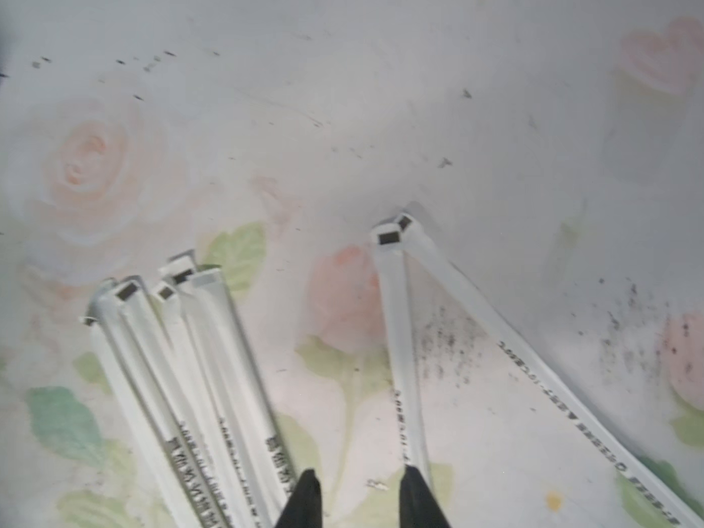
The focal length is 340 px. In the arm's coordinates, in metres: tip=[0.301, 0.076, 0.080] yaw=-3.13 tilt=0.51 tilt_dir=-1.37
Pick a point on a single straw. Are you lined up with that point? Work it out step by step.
Single straw: pixel (403, 367)
Spot straight below the gripper: (366, 405)
Gap right in the picture ~ 0.017 m
Gap up in the picture ~ 0.019 m
Picture right, in the arm's axes = (cos(yaw), sin(yaw)) = (cos(-3.13), sin(-3.13)) = (-1.000, -0.012)
Picture up, in the arm's axes = (-sin(yaw), cos(yaw)) = (0.012, -1.000)
Move = gap right * picture right + gap up * picture up = 0.017 * (-1.000, -0.012) + 0.019 * (0.012, -1.000) = (-0.017, -0.019) m
Target = tip + move = (0.301, 0.076) + (-0.017, -0.019) = (0.284, 0.057) m
Distance to move = sqrt((-0.017)**2 + (-0.019)**2) = 0.025 m
Lined up (within 0.02 m)? 0.025 >= 0.02, so no
